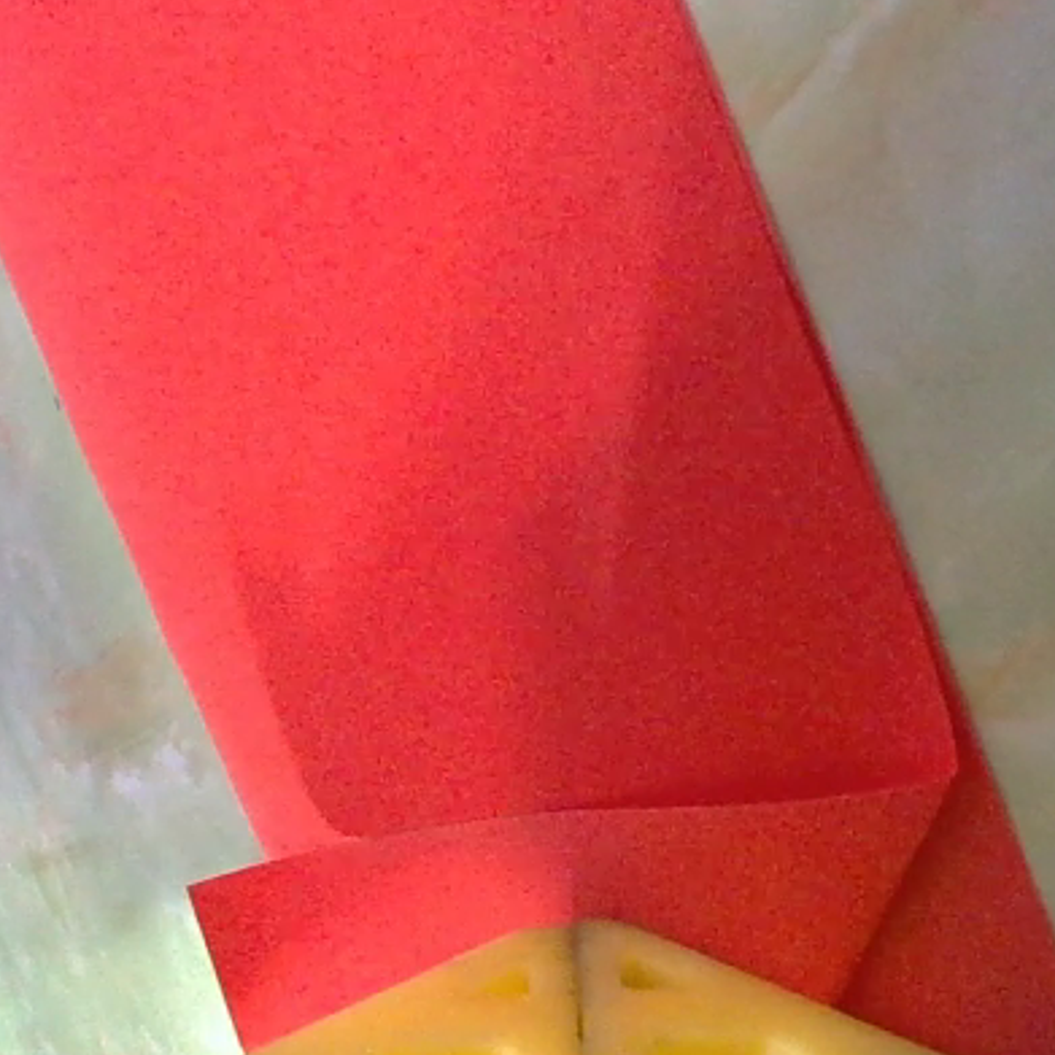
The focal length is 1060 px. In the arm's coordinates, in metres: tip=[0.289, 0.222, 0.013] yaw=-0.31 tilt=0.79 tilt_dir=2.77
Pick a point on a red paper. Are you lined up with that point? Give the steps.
Red paper: pixel (379, 222)
Spot straight below the gripper: (595, 961)
Offset right in the image ≈ -0.021 m
Offset up in the image ≈ 0.063 m
Image right, in the arm's axes = (cos(yaw), sin(yaw)) = (cos(-0.31), sin(-0.31)) = (0.952, -0.305)
Image up, in the arm's axes = (-sin(yaw), cos(yaw)) = (0.305, 0.952)
Move = offset right · image right + offset up · image up = -0.021 · (0.952, -0.305) + 0.063 · (0.305, 0.952) = (-0.001, 0.066) m
Goal = tip + move = (0.289, 0.222) + (-0.001, 0.066) = (0.288, 0.288) m
Length of the move = √((-0.001)² + 0.066²) = 0.066 m
Lined up (within 0.02 m)? 0.066 ≥ 0.02, so no
